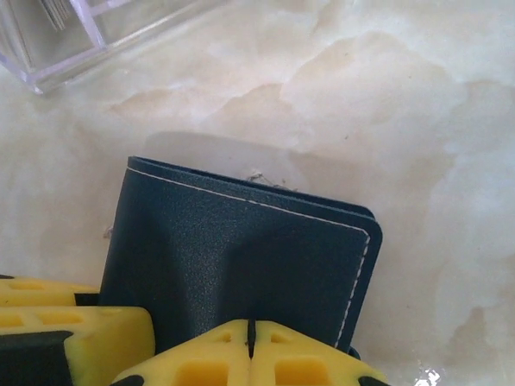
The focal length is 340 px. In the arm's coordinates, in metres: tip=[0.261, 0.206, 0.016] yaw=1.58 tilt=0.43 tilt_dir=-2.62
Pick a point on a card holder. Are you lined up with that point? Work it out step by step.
Card holder: pixel (233, 259)
Spot straight below the gripper: (263, 317)
Offset right in the image ~ -0.005 m
Offset up in the image ~ 0.022 m
Image right, in the arm's axes = (cos(yaw), sin(yaw)) = (cos(1.58), sin(1.58)) = (-0.009, 1.000)
Image up, in the arm's axes = (-sin(yaw), cos(yaw)) = (-1.000, -0.009)
Move = offset right * image right + offset up * image up = -0.005 * (-0.009, 1.000) + 0.022 * (-1.000, -0.009) = (-0.022, -0.005) m
New position = tip + move = (0.261, 0.206) + (-0.022, -0.005) = (0.239, 0.201) m
Distance to move = sqrt((-0.022)**2 + (-0.005)**2) = 0.023 m
Lined up (within 0.02 m)? 0.023 >= 0.02, so no
